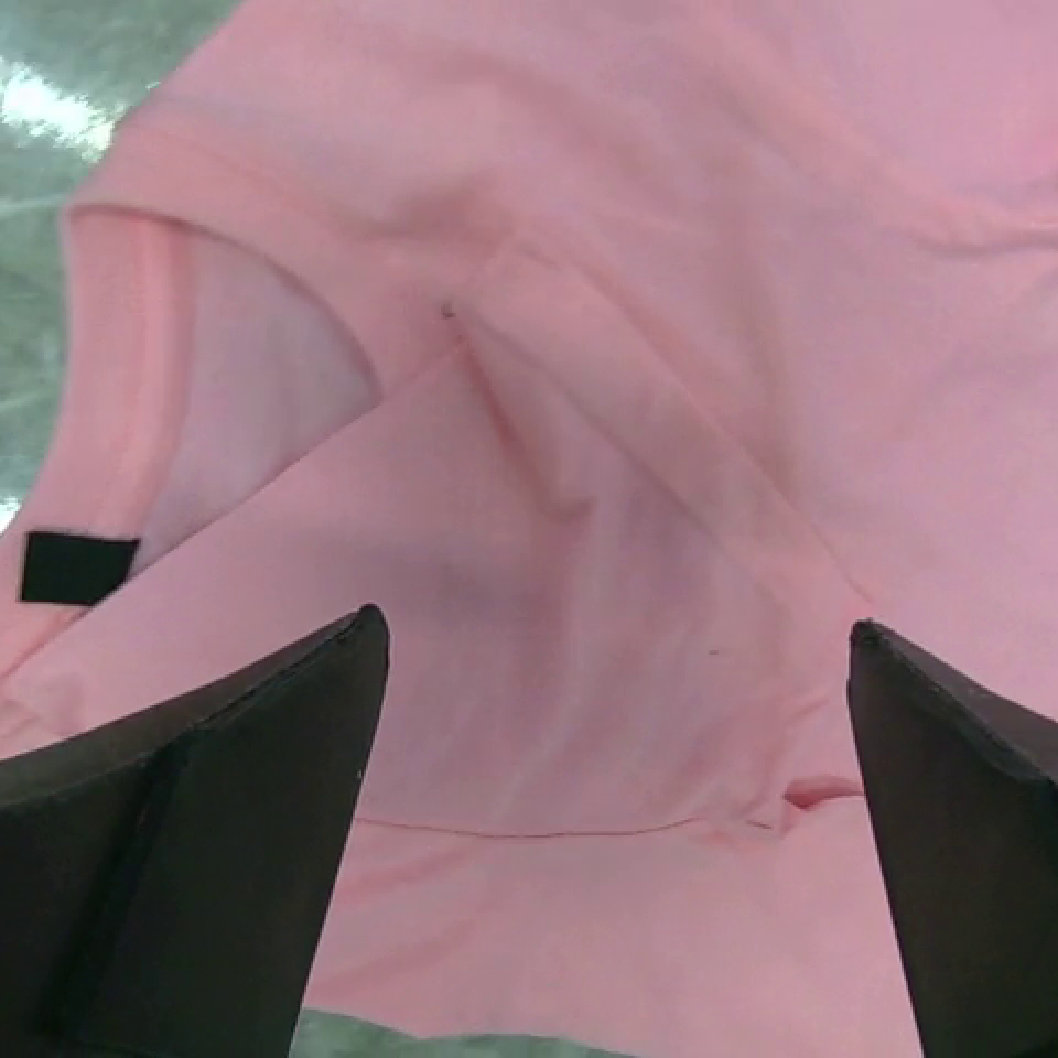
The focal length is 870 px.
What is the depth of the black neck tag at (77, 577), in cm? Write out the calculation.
True size ~ 1.7 cm
Edges: (74, 605), (82, 535)
Size in the image = sqrt((82 - 74)**2 + (605 - 535)**2) = 70 px
Distance = focal length * true size / size in the image = 870 * 1.7 / 70 = 21.1 cm
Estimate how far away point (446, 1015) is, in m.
0.27
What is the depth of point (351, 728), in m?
0.13
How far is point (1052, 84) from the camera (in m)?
0.26
